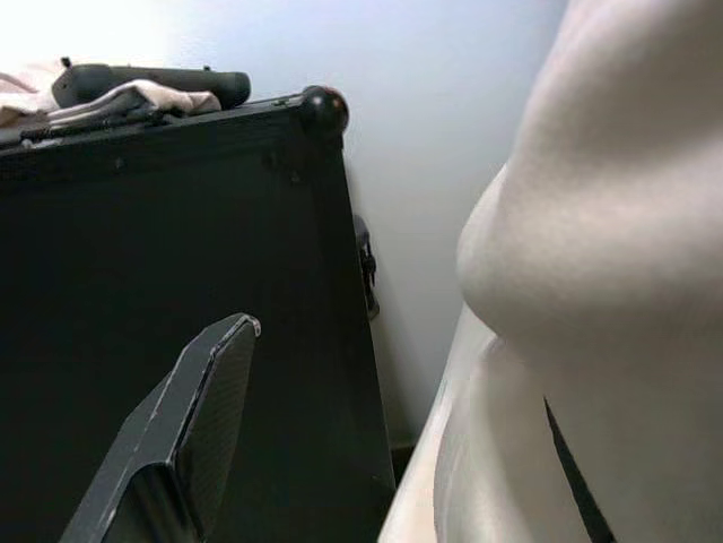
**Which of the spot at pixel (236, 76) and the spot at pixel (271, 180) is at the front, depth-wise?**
the spot at pixel (271, 180)

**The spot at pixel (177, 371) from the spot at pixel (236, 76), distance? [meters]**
0.365 meters

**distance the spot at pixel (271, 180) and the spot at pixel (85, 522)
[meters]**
0.277 meters

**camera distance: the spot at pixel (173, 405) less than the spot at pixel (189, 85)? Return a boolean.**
true

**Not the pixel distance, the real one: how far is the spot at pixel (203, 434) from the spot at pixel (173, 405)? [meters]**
0.007 meters

